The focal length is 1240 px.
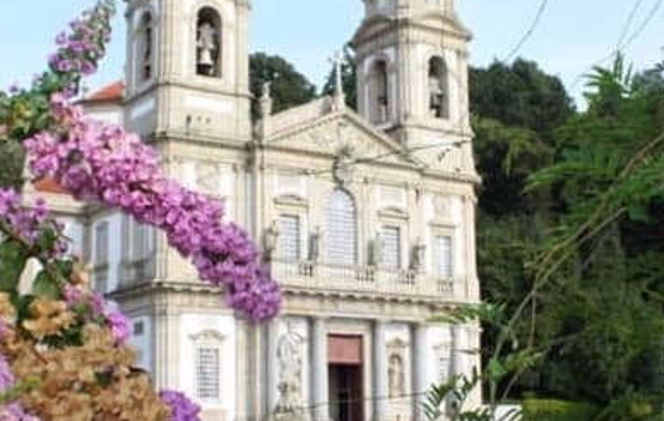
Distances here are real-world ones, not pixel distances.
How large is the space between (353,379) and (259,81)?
1730 centimetres

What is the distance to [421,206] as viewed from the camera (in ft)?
99.7

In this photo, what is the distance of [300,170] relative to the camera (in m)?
28.1

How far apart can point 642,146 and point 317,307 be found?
26.7 m

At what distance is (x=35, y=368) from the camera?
6.77ft

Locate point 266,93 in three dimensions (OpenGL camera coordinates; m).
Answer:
(-1.50, 2.66, -28.13)

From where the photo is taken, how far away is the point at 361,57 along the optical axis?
3099 cm

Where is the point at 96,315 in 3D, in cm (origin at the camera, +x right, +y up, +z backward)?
(-46, -20, -241)

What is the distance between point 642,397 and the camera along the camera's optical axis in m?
1.39

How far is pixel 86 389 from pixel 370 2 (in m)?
29.5

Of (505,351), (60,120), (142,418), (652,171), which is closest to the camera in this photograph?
(652,171)

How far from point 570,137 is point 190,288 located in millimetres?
25300

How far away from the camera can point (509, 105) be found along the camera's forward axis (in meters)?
41.4

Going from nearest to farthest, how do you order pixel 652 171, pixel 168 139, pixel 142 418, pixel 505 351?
pixel 652 171 → pixel 505 351 → pixel 142 418 → pixel 168 139

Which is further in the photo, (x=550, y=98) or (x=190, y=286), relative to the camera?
(x=550, y=98)

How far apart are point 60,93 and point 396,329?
26.6 metres

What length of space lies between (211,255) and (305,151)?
994 inches

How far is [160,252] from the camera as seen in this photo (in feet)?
86.4

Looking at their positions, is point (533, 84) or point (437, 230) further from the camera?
point (533, 84)

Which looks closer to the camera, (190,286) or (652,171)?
(652,171)

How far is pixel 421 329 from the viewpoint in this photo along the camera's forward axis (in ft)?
93.7

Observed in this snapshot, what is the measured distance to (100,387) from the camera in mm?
2116

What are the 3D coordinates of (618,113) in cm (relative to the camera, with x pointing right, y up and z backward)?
(32, 11, -138)
